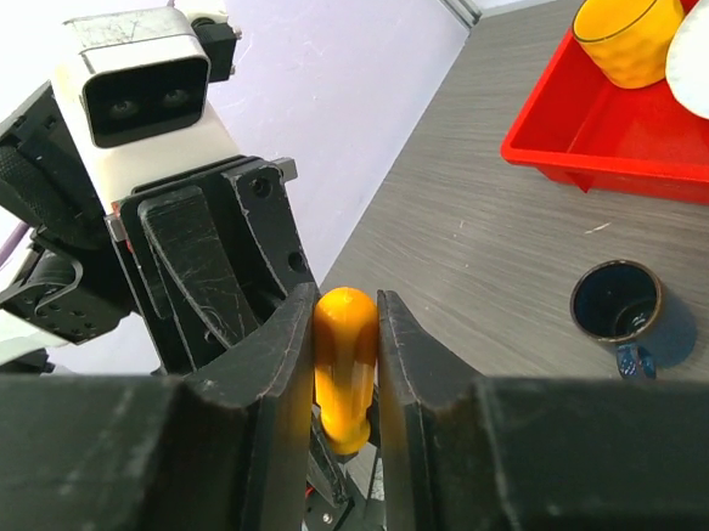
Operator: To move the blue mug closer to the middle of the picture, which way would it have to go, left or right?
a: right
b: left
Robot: b
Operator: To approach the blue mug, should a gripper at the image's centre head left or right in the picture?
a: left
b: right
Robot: b
